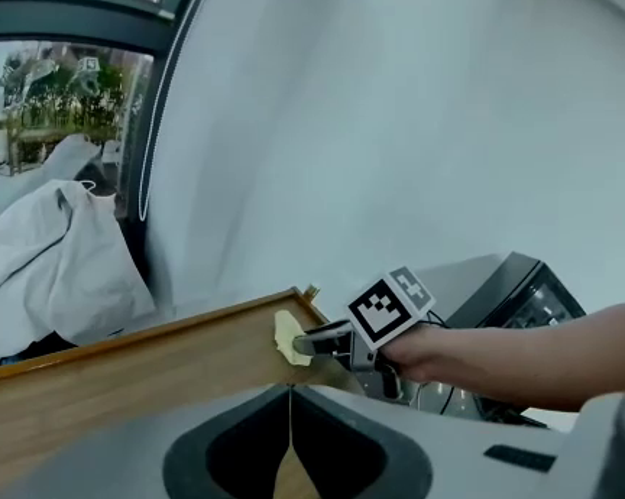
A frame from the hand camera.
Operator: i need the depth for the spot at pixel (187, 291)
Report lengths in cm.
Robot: Around 45.0 centimeters.
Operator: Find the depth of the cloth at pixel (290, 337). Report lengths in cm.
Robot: I'd say 32.6 centimeters.
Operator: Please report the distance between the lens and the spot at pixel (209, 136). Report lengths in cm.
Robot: It's roughly 30.4 centimeters from the lens.
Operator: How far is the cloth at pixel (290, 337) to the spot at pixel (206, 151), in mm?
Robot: Roughly 328 millimeters in a straight line.
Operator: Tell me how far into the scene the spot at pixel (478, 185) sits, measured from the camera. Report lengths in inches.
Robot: About 35.9 inches from the camera.
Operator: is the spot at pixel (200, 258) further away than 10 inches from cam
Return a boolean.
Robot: true
